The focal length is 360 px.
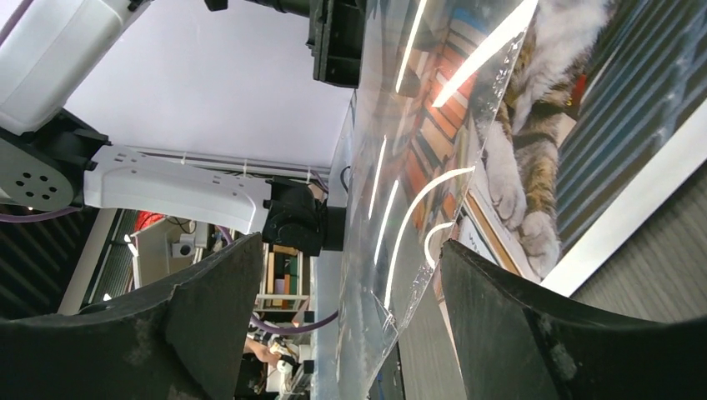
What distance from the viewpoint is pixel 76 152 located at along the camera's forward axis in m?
0.383

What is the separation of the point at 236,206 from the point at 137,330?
0.382m

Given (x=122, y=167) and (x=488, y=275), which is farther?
(x=122, y=167)

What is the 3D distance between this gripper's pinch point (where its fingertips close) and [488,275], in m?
0.065

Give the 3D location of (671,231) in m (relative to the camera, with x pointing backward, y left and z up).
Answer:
(-0.136, -0.120, -0.011)

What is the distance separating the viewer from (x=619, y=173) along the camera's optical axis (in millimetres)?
155

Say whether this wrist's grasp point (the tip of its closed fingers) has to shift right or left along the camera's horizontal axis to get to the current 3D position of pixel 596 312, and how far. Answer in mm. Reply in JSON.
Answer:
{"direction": "right", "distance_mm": 51}

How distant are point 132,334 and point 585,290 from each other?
0.184 meters

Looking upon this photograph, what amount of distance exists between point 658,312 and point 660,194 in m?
0.046

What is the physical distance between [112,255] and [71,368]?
435.7cm

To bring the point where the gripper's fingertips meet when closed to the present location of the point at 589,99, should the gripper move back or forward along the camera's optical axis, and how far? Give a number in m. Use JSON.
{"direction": "forward", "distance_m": 0.023}

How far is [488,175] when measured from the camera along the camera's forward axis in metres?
0.247

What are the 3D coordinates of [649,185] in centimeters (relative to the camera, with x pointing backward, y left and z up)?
(-14.2, -11.7, 0.6)

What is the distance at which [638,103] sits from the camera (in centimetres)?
14.9

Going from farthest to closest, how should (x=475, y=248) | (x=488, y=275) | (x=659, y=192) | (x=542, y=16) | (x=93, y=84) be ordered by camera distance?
(x=93, y=84)
(x=475, y=248)
(x=542, y=16)
(x=659, y=192)
(x=488, y=275)

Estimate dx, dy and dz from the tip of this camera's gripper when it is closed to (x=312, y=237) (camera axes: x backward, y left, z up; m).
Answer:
(-0.309, 0.052, -0.029)

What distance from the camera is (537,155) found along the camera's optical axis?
20.3 cm

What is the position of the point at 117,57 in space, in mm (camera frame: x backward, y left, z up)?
(-614, 411, 247)

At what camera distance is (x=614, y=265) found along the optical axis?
15.7cm

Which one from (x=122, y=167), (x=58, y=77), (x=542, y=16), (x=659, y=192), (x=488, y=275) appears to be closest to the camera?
(x=488, y=275)

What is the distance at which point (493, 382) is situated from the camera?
9.0 centimetres

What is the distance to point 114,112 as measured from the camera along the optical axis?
0.704 meters

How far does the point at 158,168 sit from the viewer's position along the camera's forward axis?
0.418 m

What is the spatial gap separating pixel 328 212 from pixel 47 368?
1.430 ft

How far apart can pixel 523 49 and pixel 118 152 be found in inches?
16.55

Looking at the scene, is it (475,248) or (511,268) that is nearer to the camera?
(511,268)
